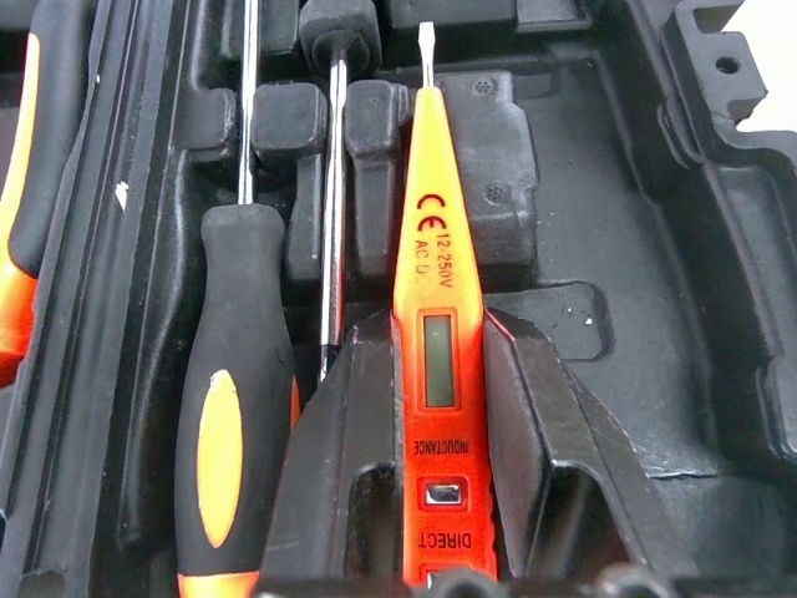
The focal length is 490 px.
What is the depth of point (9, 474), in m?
0.08
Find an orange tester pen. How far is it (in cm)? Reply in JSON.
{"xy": [431, 268], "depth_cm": 9.0}
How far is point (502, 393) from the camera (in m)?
0.07
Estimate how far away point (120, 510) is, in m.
0.08
